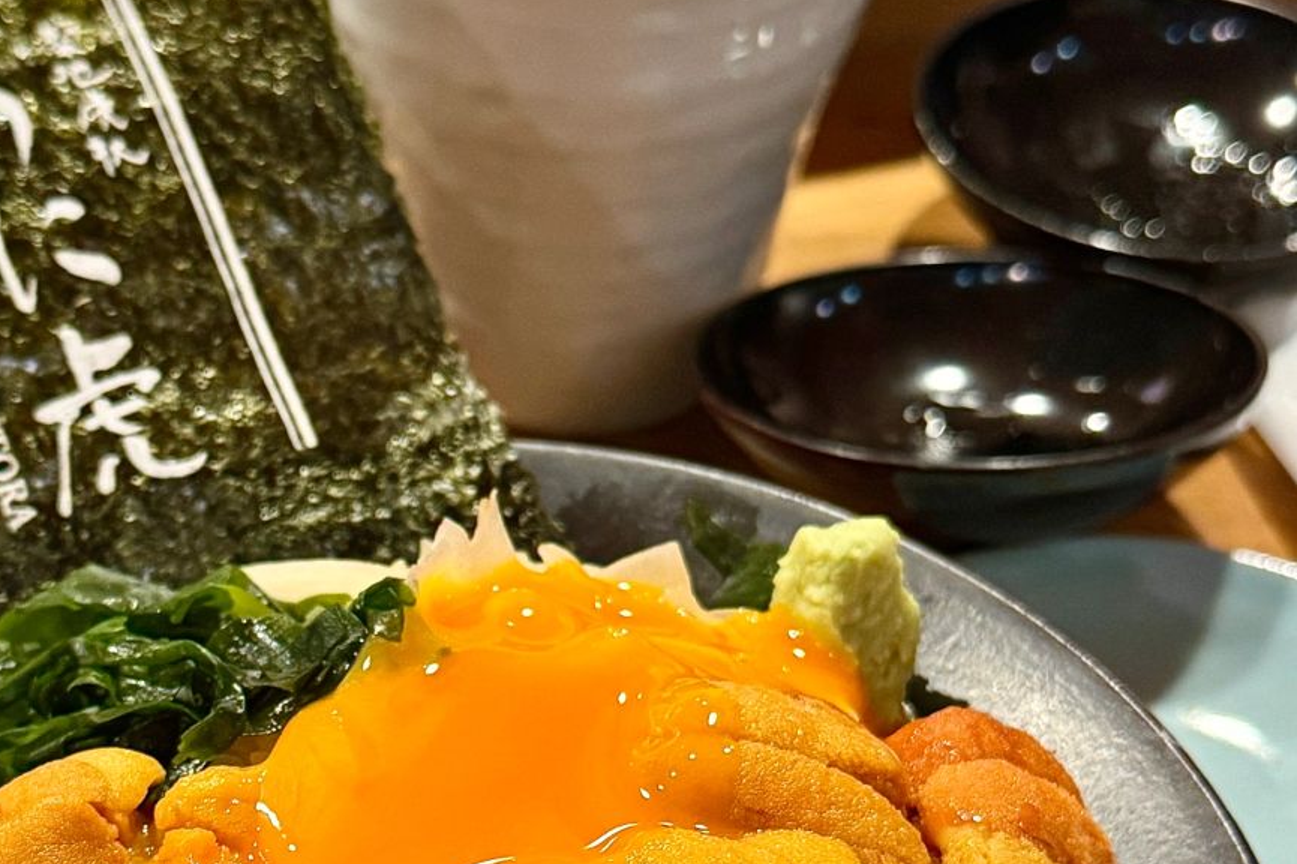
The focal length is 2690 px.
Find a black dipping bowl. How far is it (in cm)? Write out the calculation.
Location: (978, 389)
Edges: (706, 386), (1254, 393)
Span in the image = sqrt((1254 - 706)^2 + (393 - 386)^2) = 548 px
Real span: about 8.0 cm
Distance = focal length * real span / span in the image = 2690 * 8.0 / 548 = 39.3 cm
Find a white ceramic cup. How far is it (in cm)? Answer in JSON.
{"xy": [572, 48], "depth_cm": 35.2}
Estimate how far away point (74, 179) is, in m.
0.322
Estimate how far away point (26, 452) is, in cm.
32.0
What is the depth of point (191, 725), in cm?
29.8
